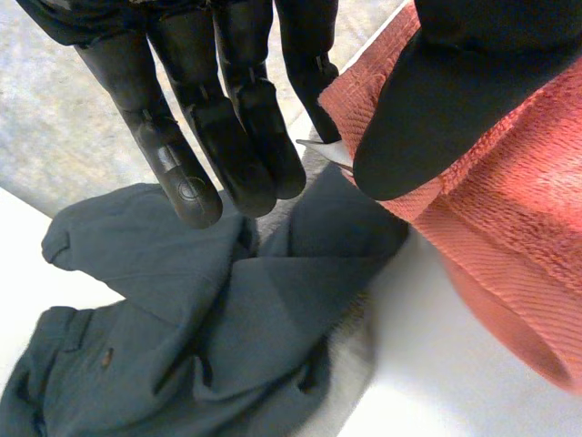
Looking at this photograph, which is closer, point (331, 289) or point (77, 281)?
point (331, 289)

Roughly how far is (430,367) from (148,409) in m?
0.15

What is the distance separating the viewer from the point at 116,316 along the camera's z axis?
0.34m

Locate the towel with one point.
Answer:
(509,228)

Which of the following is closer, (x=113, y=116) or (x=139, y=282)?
(x=139, y=282)

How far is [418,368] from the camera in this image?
0.541ft

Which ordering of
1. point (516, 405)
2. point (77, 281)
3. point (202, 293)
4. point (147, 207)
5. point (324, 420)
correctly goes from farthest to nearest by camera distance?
point (77, 281) > point (147, 207) > point (202, 293) > point (324, 420) > point (516, 405)

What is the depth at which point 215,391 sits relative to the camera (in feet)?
0.62

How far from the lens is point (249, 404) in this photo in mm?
183

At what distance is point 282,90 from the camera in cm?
59.6

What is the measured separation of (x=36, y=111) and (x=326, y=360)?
57.1 cm

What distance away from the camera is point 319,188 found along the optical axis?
226 millimetres

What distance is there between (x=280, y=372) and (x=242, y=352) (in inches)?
1.04

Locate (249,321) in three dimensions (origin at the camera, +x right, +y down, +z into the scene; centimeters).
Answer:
(-2.4, 5.7, 20.3)

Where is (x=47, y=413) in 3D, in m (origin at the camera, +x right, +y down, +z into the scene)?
(-0.219, 0.172, 0.318)

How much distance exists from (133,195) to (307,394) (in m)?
0.23

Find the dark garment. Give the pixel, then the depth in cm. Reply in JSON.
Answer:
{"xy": [183, 319], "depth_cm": 20.5}

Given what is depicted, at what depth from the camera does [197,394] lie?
0.636ft

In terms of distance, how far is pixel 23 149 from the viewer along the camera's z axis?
53.7 cm
